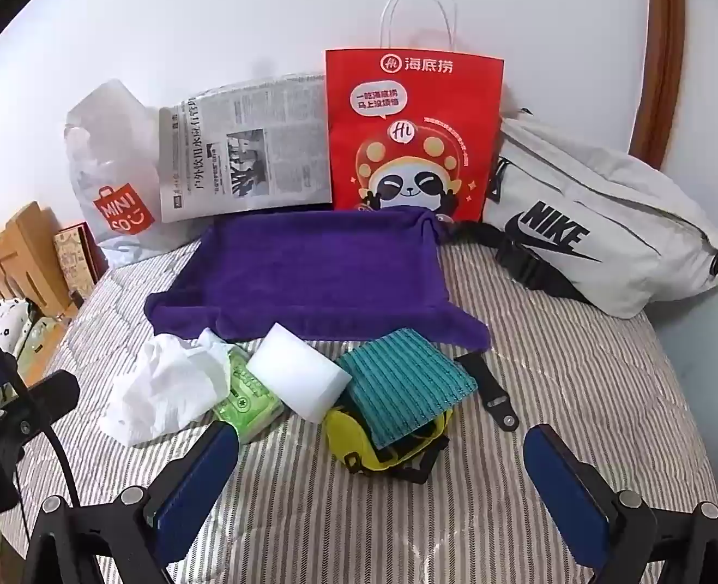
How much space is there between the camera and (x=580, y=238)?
347 millimetres

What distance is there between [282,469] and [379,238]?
33.7cm

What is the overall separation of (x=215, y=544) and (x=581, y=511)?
0.867 ft

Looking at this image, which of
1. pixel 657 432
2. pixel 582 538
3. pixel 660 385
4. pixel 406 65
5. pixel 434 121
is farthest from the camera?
pixel 434 121

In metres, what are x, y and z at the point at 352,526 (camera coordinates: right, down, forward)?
(-0.008, 0.176, 0.208)

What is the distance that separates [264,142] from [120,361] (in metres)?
0.358

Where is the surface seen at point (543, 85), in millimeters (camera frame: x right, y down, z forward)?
(292, -352, 416)

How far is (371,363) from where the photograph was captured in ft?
0.945

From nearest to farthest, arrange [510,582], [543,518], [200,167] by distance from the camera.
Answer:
[510,582] → [543,518] → [200,167]

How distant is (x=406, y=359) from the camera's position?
0.919 feet

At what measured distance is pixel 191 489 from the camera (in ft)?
0.223

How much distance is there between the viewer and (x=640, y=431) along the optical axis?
0.762 ft

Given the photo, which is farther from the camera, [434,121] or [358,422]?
[434,121]

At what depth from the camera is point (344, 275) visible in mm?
424

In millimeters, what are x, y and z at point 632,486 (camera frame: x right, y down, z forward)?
(254, 174, 192)

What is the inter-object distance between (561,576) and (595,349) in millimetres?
261

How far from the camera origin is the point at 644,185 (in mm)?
284

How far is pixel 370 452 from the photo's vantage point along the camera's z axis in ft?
0.754

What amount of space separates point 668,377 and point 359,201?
499 millimetres

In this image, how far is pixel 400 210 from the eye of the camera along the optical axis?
1.561 ft

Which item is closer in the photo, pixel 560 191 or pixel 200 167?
pixel 560 191

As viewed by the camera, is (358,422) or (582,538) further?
(358,422)

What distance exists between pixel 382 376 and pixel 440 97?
355mm
